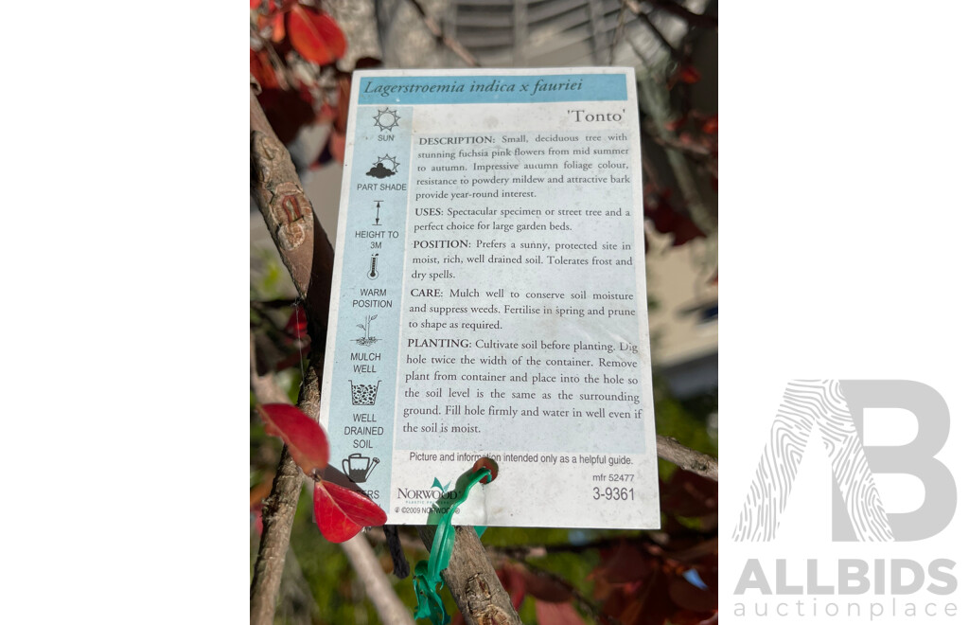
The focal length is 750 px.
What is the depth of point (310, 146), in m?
0.242
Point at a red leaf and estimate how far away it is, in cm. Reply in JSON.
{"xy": [296, 435], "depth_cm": 20.1}
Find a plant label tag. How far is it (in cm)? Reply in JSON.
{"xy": [491, 299], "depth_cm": 20.8}
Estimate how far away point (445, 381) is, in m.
0.203
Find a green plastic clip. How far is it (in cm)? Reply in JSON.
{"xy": [441, 556], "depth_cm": 19.5}
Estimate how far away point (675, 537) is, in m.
0.215
